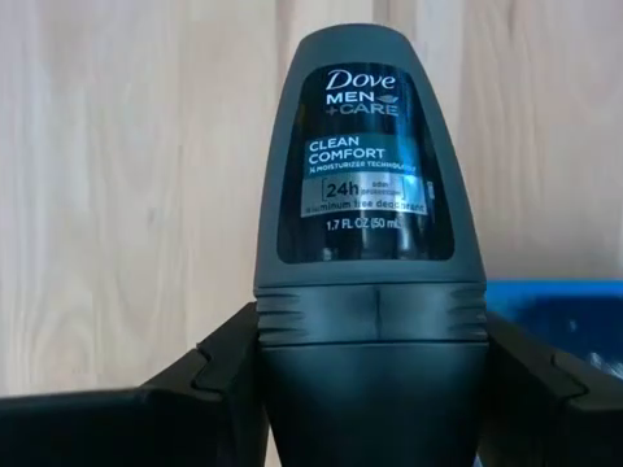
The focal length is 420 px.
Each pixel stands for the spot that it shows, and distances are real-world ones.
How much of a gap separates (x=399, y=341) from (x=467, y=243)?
23 millimetres

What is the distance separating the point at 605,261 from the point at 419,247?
190 mm

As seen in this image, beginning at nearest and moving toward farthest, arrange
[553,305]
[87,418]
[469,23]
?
[87,418] < [553,305] < [469,23]

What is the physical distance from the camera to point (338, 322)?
72mm

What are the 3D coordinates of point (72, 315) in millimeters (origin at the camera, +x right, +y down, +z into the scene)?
(-116, 40, 206)

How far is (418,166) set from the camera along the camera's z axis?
80 millimetres

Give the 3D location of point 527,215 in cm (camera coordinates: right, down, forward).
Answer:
(10.9, -0.9, 20.7)

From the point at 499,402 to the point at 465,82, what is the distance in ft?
0.540

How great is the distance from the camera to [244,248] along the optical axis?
20.5 cm

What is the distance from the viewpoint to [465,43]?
0.199m

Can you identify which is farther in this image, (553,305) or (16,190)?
(16,190)

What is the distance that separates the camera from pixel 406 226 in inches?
2.96

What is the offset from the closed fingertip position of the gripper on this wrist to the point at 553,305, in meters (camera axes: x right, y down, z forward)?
(0.088, 0.010, 0.063)

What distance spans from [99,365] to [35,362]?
3.0 cm

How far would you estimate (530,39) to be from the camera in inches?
7.84

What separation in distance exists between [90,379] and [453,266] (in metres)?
0.202

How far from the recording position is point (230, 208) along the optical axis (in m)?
0.203

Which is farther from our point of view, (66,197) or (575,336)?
(66,197)

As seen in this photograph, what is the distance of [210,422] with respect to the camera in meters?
0.060

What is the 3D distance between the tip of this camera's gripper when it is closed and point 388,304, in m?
0.039

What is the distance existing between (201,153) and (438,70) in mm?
120

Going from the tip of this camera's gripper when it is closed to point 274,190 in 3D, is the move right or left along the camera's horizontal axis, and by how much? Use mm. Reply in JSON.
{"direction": "left", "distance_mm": 21}

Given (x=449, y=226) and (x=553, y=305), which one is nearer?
(x=449, y=226)

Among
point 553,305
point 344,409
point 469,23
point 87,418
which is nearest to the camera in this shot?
point 87,418

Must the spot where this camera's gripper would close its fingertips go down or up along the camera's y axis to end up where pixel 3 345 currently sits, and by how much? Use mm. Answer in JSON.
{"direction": "down", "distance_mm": 34}

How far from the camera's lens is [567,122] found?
203 mm

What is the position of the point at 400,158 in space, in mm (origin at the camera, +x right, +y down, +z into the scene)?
(17, -14, 80)
